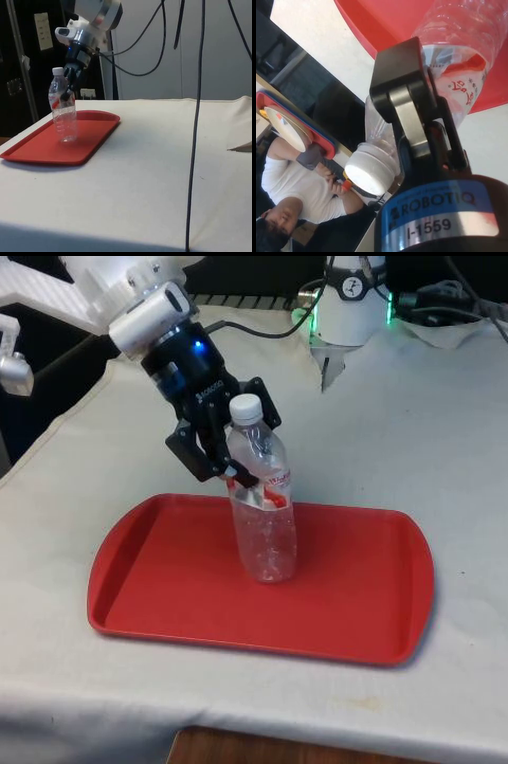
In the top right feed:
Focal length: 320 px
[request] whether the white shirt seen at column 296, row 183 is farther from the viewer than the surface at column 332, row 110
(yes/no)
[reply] yes
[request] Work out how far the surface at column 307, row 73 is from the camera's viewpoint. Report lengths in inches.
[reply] Along the camera's viewing axis, the surface at column 307, row 73 is 106.6 in out.
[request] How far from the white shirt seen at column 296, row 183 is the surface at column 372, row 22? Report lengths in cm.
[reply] The distance of the surface at column 372, row 22 from the white shirt seen at column 296, row 183 is about 159.1 cm.
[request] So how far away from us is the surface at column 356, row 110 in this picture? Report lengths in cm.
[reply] Looking through the camera, the surface at column 356, row 110 is about 176.4 cm away.
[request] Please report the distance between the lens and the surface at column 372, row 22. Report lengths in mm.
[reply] The surface at column 372, row 22 lies at roughly 433 mm from the camera.
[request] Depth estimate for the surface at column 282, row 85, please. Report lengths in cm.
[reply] The surface at column 282, row 85 has a depth from the camera of 147.5 cm.
